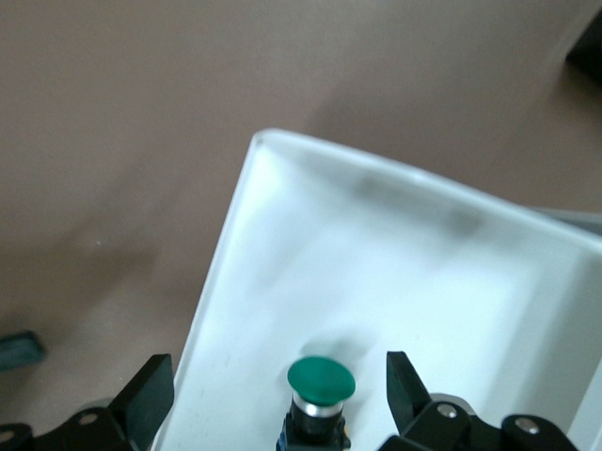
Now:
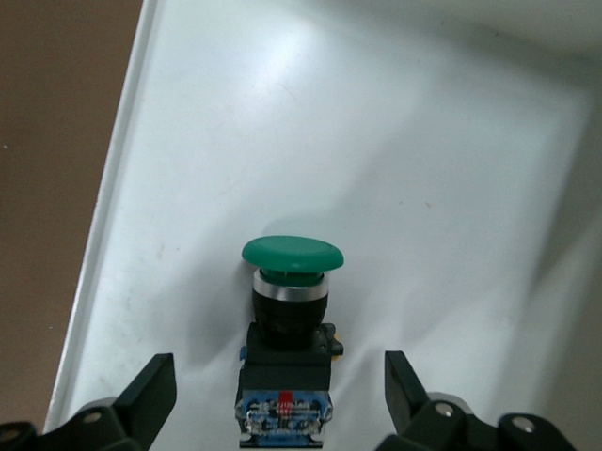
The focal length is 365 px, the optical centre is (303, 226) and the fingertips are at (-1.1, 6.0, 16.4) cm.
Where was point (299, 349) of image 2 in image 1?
[321, 444]
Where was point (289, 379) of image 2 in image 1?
out of view
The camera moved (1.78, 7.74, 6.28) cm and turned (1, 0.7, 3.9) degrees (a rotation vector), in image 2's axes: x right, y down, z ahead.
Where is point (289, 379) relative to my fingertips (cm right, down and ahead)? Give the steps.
In image 1: out of view, so can't triangulate
Depth by eye ~ 15.3 cm
Right of the camera = (x - centre x) * depth / focal length = (289 - 303) * 15.3 / 365 = -0.6 cm
Down from the camera = (y - centre y) * depth / focal length = (379 - 226) * 15.3 / 365 = 6.4 cm
From the fingertips = (right, down, depth) - fingertips = (-0.6, 6.4, 15.3) - (-1.1, 6.0, 16.4) = (0.5, 0.4, -1.1) cm
Between the fingers? yes
